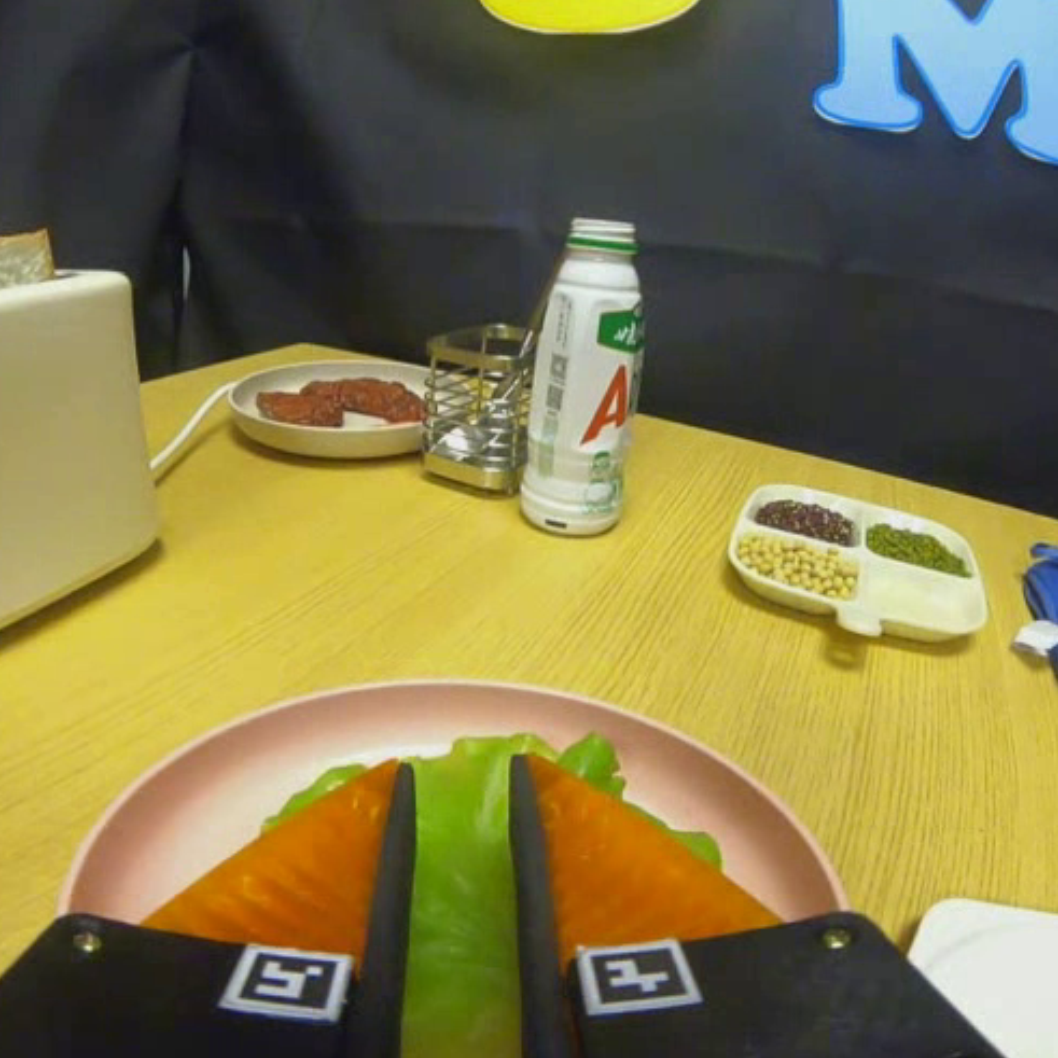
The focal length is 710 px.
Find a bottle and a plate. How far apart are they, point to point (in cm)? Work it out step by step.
Bottle: pixel (589, 326), depth ≈ 37.0 cm
Plate: pixel (186, 815), depth ≈ 18.0 cm
Gap across the image ≈ 26.3 cm
Depth gap = 37.0 − 18.0 = 19.0 cm
Total distance = √(gap across the image² + depth gap²) = √(26.3² + 19.0²) = 32.4 cm
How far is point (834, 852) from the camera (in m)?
0.192
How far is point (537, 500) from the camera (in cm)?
42.2
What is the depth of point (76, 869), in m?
0.133
